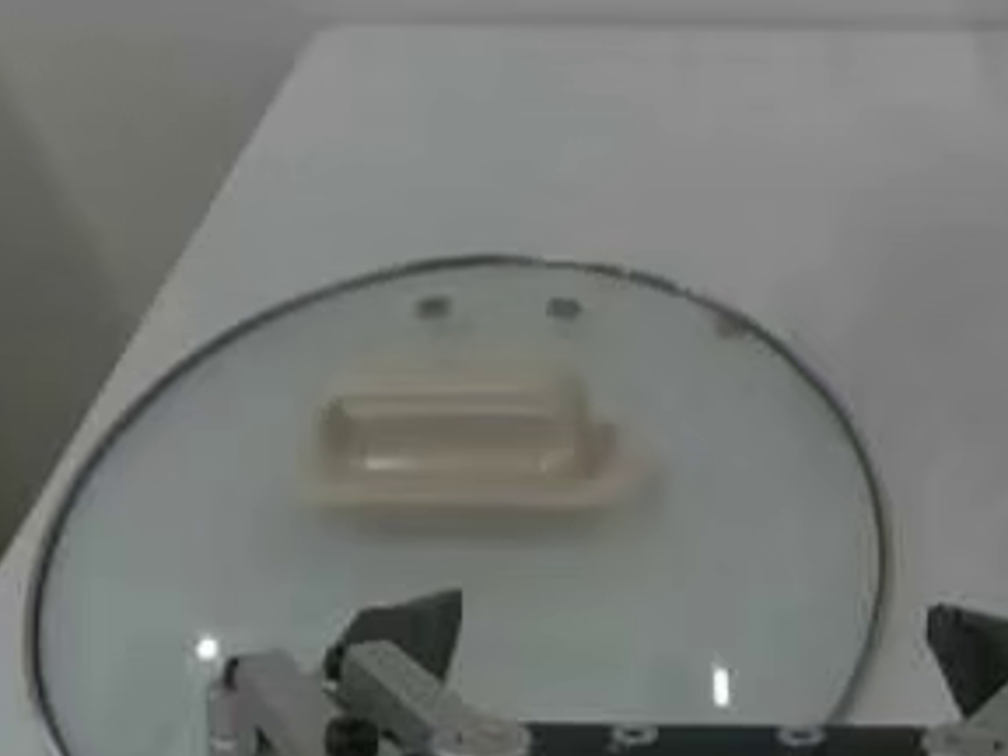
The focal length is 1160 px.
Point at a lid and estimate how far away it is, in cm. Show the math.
Position in the image: (509, 432)
Endpoints: (28, 662), (849, 425)
Span in the image = √((849 − 28)² + (662 − 425)²) = 855 px
Actual span ≈ 28.0 cm
Distance = focal length × actual span / span in the image = 1160 × 28.0 / 855 = 38.0 cm
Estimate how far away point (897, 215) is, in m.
0.521
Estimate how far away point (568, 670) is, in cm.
34.5
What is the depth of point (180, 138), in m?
0.721
